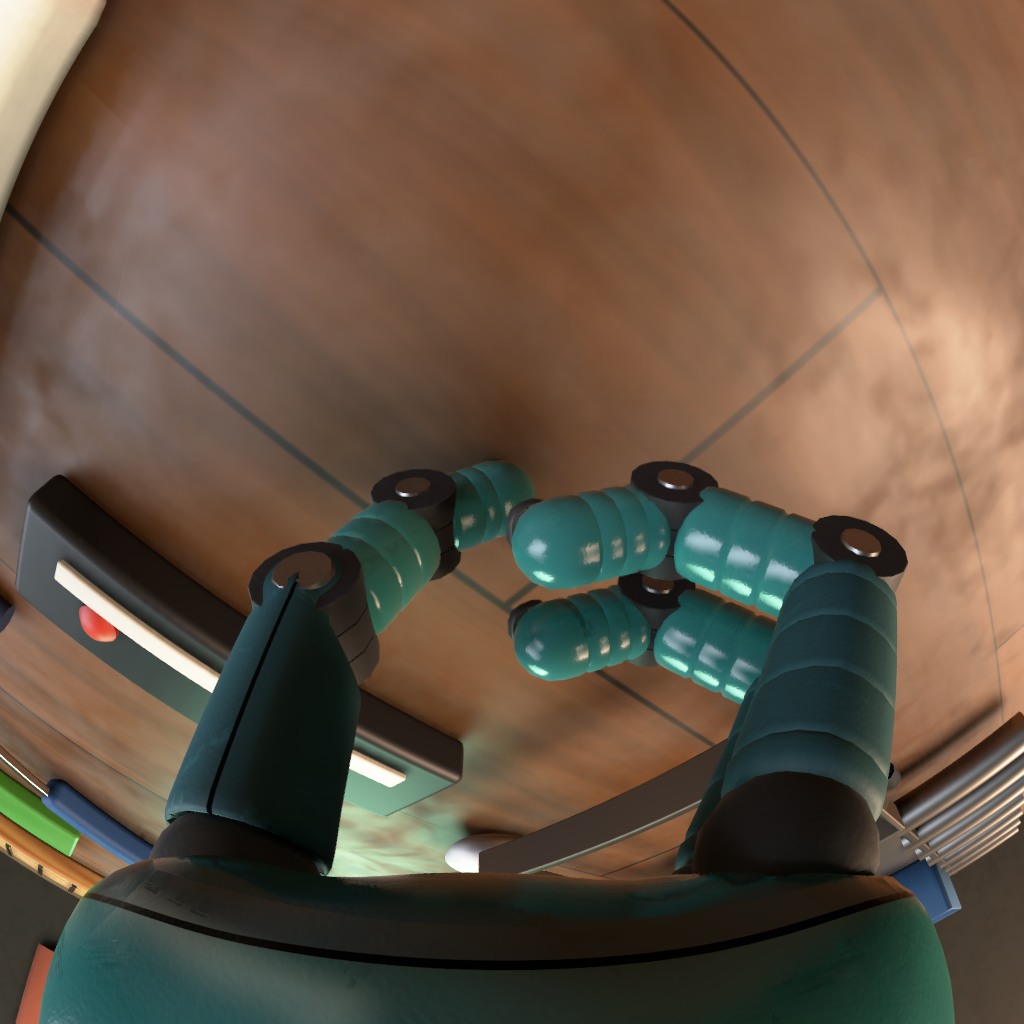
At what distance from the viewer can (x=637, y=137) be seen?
9.0 cm

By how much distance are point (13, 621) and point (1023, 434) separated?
1.409 feet

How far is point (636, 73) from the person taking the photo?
82mm

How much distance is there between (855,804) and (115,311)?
0.171 metres

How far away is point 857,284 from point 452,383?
0.105 m

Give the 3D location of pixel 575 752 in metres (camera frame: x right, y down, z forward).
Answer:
(0.026, 0.099, 0.201)

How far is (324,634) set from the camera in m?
0.073

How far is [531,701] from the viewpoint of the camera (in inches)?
7.14

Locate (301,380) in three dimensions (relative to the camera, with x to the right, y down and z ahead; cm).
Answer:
(-5.1, -3.2, 11.8)

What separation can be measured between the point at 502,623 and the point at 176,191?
150 millimetres

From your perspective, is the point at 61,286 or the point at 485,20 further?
the point at 61,286

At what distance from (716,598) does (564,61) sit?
0.376 feet

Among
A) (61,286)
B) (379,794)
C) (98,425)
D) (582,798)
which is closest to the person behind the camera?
(61,286)

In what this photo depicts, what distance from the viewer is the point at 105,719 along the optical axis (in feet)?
0.665

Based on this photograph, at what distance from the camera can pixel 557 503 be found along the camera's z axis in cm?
8.4

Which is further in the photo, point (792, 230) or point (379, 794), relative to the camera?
point (379, 794)

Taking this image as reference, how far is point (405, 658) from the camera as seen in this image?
169 millimetres

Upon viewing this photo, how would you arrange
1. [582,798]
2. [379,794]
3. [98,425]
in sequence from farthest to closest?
[582,798]
[379,794]
[98,425]

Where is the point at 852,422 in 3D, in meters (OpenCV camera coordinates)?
(0.095, -0.025, 0.125)

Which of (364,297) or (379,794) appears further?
(379,794)

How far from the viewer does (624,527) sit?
8.3 cm

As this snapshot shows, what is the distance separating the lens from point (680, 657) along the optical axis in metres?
0.093
